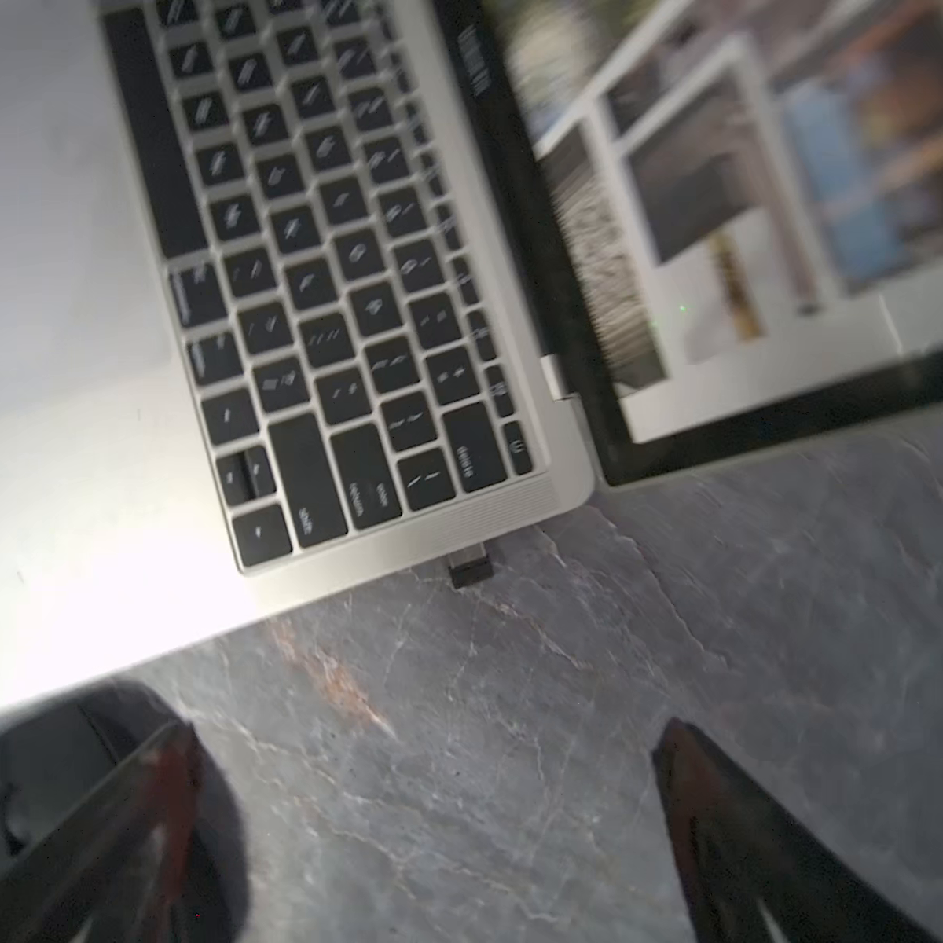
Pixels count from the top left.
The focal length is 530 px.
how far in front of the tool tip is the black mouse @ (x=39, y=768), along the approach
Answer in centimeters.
3.7 centimeters
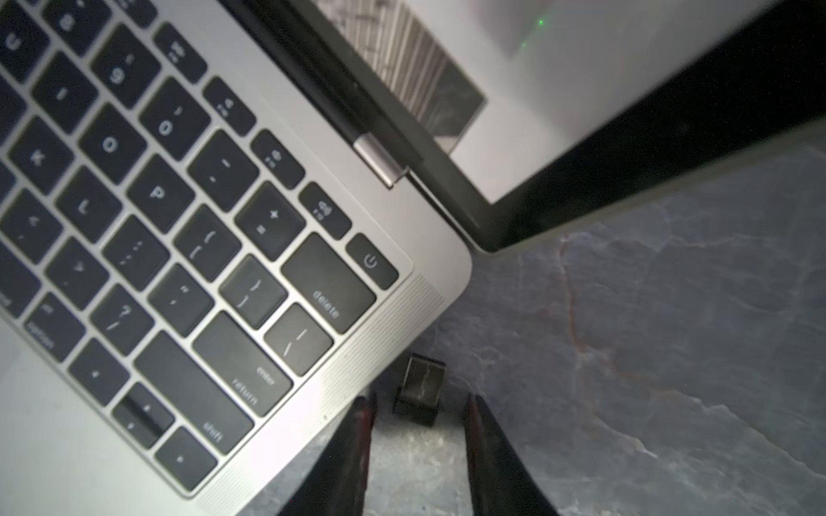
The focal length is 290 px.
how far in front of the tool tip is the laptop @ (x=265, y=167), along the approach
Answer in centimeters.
2.1 centimeters
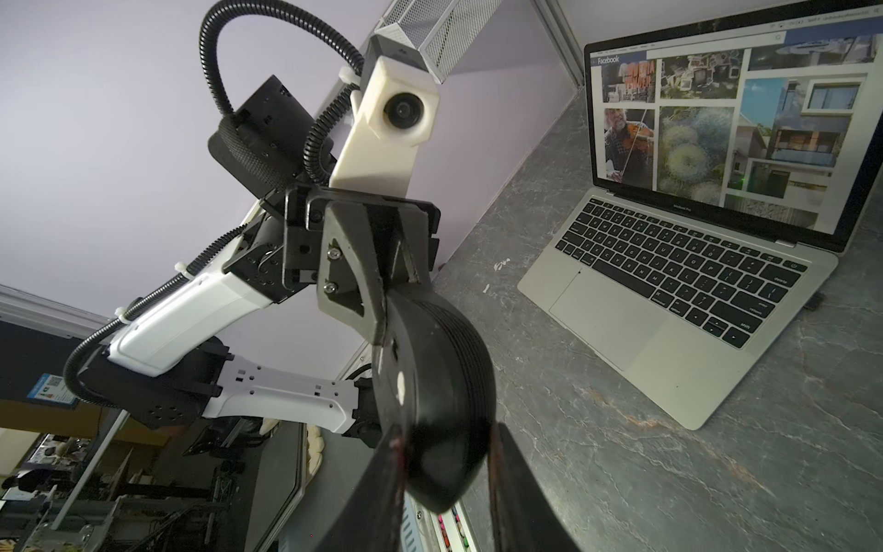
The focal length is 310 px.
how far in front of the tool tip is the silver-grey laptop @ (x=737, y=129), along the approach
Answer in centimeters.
27.7 centimeters
